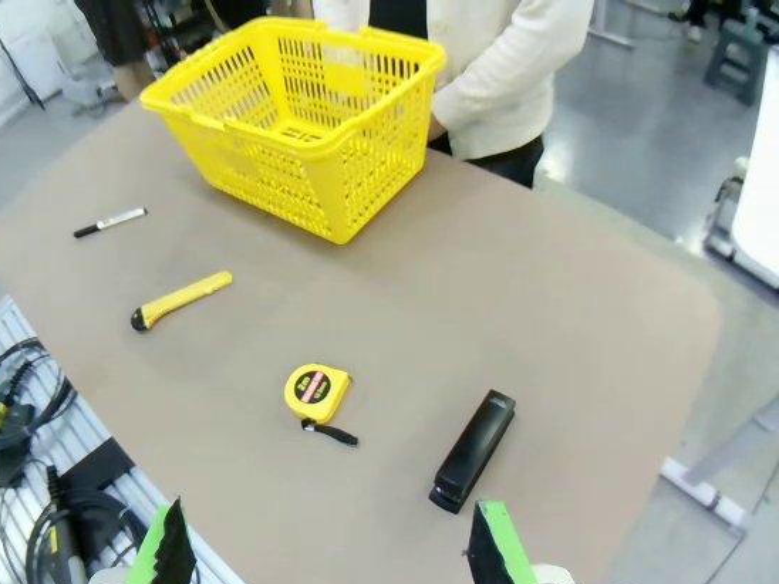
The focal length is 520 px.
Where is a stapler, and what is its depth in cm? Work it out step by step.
Pixel: (474, 449)
Edge pixels: (440, 506), (503, 395)
Size in pixels = √((503 − 440)² + (506 − 395)²) = 128 px
Real size ≈ 11.9 cm
Depth = focal length × real size ÷ size in pixels = 520 × 11.9 ÷ 128 = 48.3 cm
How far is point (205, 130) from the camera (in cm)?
59.1
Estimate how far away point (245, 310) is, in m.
0.629
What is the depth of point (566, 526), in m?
0.427
